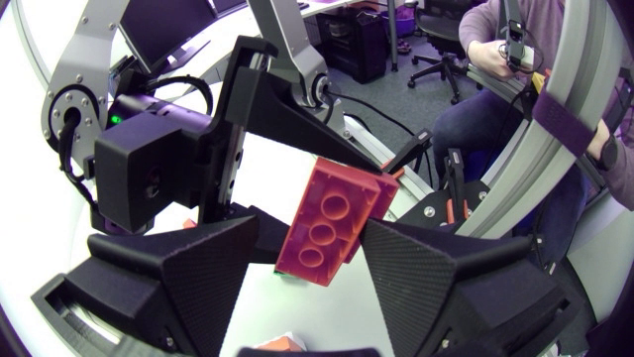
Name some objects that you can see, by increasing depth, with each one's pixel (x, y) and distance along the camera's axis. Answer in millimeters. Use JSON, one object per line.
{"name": "orange object", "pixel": [282, 343], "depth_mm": 180}
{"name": "orange object", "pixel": [451, 218], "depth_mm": 224}
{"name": "black computer monitor", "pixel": [154, 30], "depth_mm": 835}
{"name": "black office chair", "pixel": [440, 20], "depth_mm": 1204}
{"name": "black computer tower", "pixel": [354, 41], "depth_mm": 1464}

